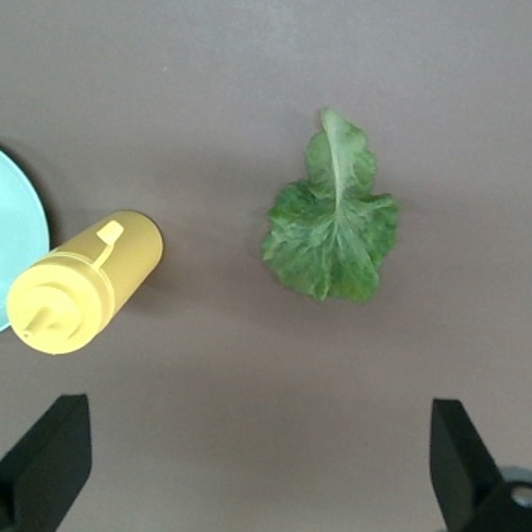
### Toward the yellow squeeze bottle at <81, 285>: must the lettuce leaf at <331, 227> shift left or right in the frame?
Left

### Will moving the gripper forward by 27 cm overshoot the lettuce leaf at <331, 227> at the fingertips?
Nope

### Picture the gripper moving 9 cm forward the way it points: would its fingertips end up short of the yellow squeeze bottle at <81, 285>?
Yep

